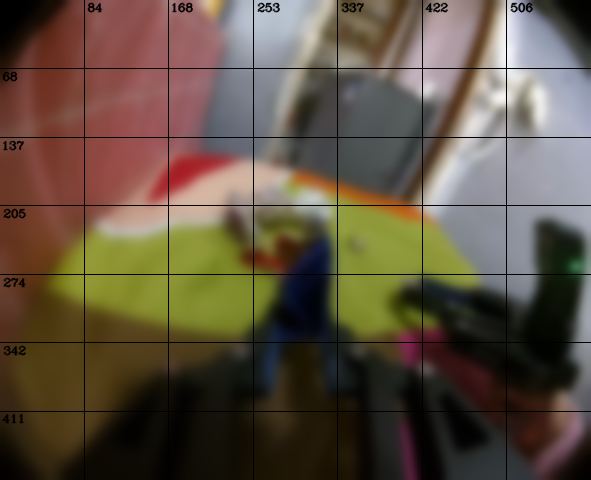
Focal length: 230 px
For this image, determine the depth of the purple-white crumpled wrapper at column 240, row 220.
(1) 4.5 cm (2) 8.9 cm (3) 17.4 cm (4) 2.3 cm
3
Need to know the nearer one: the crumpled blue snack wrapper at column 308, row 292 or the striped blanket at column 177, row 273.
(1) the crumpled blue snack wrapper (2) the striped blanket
1
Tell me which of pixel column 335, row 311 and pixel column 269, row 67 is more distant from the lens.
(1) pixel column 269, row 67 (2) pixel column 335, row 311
1
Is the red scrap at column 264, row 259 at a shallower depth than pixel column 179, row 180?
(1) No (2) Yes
2
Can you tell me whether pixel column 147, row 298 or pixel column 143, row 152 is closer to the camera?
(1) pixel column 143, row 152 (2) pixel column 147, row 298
2
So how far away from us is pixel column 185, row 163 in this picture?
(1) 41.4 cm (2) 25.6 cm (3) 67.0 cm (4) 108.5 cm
2
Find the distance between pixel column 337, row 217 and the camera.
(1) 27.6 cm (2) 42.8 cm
1
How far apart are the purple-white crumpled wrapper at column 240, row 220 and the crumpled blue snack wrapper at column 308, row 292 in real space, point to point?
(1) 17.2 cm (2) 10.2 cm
2
